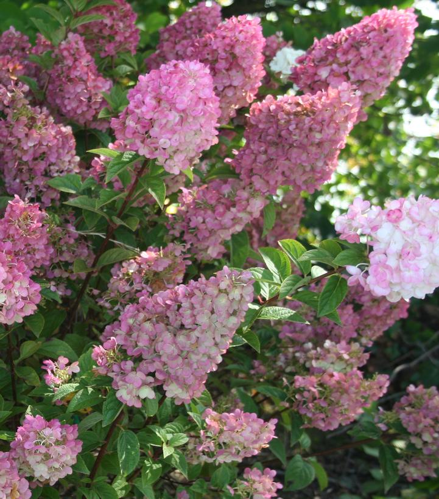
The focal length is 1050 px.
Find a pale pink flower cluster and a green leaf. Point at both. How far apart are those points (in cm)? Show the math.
Pale pink flower cluster: at (175, 338), depth ≈ 121.7 cm
Green leaf: at (388, 465), depth ≈ 165.0 cm
Gap across the image ≈ 39.8 cm
Depth gap = 165.0 - 121.7 = 43.3 cm
Total distance = sqrt(gap across the image^2 + depth gap^2) = sqrt(39.8^2 + 43.3^2) = 58.8 cm
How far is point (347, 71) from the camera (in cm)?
155.1
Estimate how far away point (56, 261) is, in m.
1.471
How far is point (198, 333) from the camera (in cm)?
120.3
